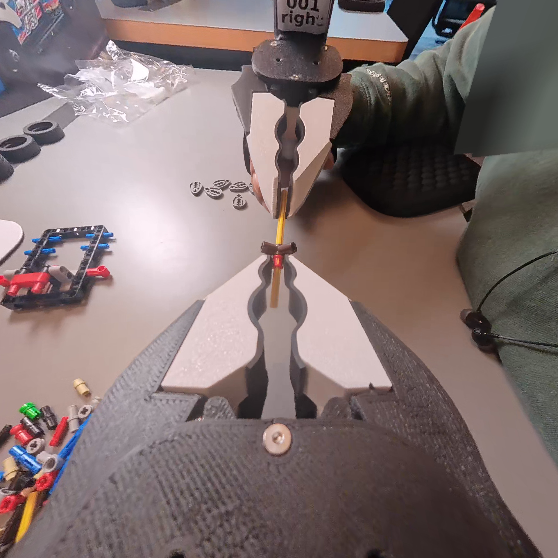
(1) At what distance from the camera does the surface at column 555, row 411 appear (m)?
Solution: 0.148
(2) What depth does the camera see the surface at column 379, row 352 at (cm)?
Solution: 7.4
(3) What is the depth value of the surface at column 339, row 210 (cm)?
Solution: 27.9
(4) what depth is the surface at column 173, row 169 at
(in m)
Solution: 0.312
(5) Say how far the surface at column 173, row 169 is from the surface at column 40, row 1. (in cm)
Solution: 37.7
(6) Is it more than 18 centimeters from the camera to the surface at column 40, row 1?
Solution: Yes.
